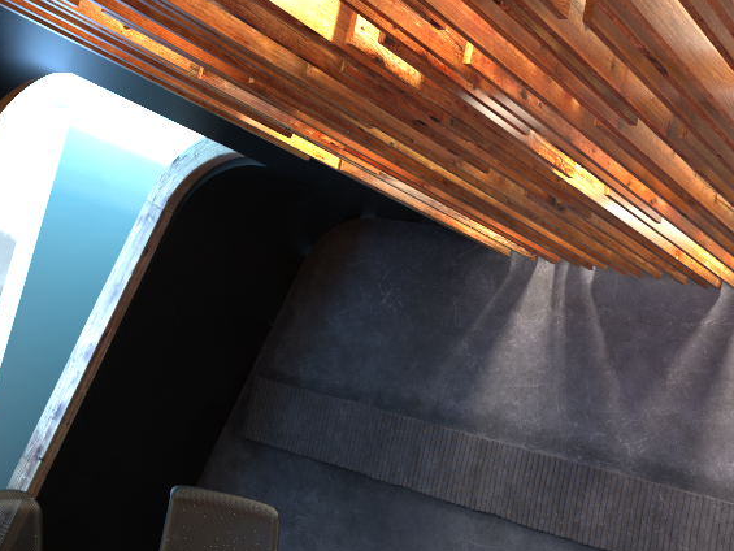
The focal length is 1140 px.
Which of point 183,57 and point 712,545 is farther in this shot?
point 712,545

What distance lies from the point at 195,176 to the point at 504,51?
13.7 ft

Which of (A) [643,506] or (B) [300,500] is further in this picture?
(B) [300,500]

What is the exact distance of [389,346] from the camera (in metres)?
8.24

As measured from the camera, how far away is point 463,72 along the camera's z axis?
3.70m

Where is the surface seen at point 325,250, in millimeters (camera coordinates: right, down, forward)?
(-313, -193, 8664)

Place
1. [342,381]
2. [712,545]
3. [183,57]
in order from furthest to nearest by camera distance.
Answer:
[342,381] → [712,545] → [183,57]

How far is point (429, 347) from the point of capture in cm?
808

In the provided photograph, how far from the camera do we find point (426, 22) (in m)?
3.46

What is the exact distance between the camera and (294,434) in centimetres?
847

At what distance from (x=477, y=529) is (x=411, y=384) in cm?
103

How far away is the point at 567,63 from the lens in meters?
3.35

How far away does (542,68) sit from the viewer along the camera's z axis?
3.41 metres

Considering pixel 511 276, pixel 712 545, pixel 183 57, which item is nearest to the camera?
pixel 183 57

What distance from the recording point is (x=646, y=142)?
418 cm

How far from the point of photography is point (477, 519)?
303 inches

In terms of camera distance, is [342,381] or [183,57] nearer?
[183,57]

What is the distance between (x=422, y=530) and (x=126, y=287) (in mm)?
2501

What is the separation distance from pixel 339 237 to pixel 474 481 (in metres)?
2.03

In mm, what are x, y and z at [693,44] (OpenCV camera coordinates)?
(900, -638, 3185)

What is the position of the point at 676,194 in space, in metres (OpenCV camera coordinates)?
(1.25, -0.34, 4.79)

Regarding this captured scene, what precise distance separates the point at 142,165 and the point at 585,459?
3.89m

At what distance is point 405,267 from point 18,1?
4.60 meters
